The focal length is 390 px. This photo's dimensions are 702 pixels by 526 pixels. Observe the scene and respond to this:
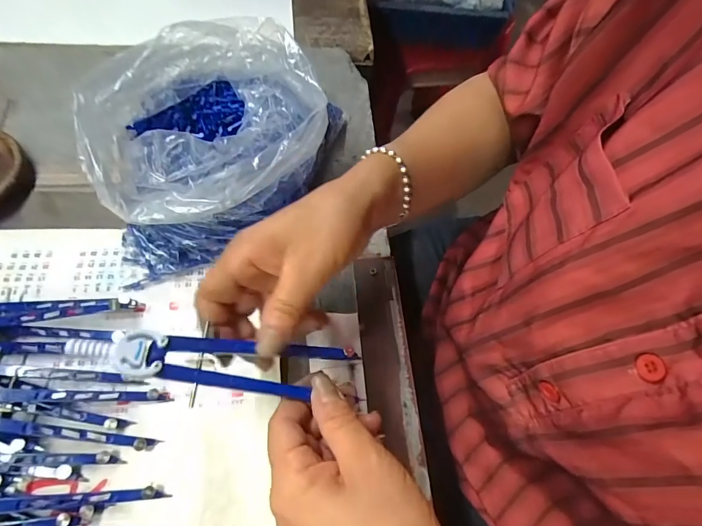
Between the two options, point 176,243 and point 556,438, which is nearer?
point 556,438

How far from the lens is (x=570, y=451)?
220mm

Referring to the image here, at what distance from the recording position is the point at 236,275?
23.4 centimetres

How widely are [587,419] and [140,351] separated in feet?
0.77

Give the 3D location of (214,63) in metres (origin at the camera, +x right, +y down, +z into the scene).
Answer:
(-0.123, -0.179, 0.355)

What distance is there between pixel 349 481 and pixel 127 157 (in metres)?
0.28

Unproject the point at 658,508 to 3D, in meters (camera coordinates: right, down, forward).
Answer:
(0.137, 0.110, 0.176)

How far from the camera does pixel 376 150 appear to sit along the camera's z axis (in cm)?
27.8

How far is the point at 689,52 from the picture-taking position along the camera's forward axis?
18.9 centimetres

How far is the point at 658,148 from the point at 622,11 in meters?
0.07

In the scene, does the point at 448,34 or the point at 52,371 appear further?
the point at 448,34

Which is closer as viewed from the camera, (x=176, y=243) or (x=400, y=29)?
(x=176, y=243)

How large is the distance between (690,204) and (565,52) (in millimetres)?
136

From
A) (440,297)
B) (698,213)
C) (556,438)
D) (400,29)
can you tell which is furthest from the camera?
(400,29)

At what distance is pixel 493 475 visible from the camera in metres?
0.35

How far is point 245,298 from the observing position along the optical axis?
0.26 m

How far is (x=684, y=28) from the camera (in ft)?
0.63

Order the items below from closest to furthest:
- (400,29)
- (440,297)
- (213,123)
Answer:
(213,123), (440,297), (400,29)

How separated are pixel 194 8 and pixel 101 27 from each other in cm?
16.4

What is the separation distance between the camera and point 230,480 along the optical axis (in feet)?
0.89

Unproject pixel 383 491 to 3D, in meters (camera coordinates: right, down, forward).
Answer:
(0.015, 0.103, 0.178)

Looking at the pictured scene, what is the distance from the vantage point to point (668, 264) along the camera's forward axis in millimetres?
183

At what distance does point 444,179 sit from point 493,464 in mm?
254
